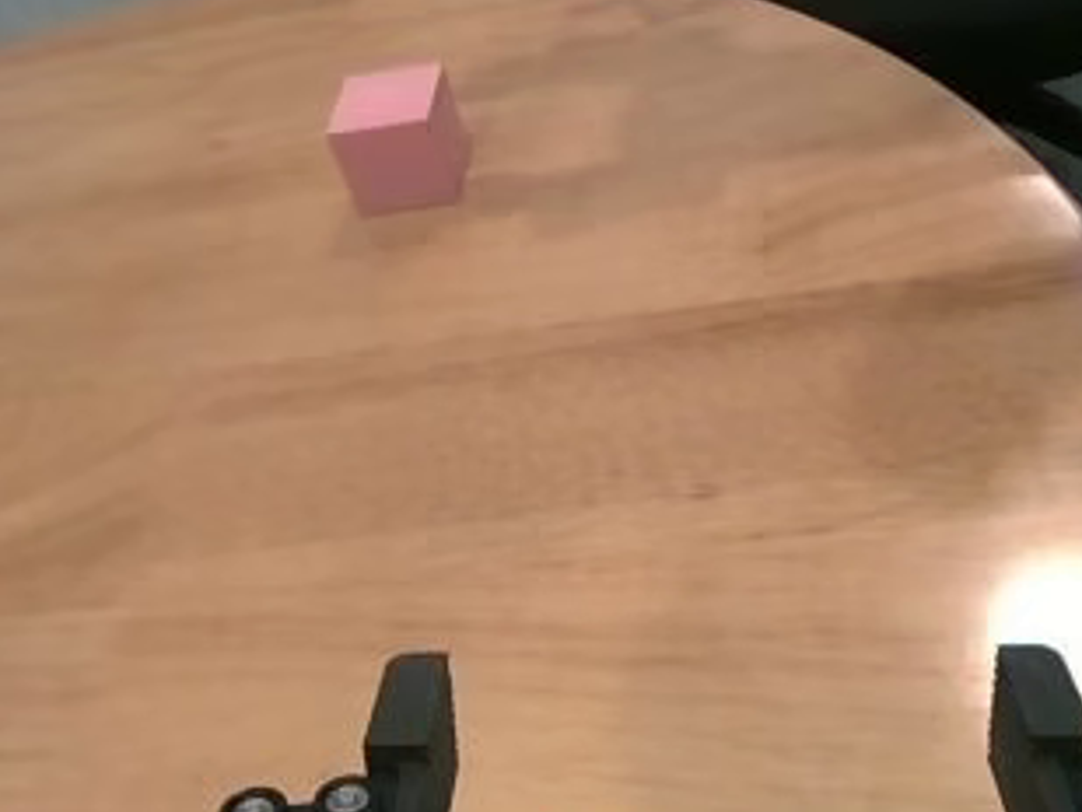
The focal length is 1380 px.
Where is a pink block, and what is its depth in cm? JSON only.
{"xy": [397, 134], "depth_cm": 38.4}
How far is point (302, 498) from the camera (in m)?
0.324
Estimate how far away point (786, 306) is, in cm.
33.8
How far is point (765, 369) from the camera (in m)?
0.323
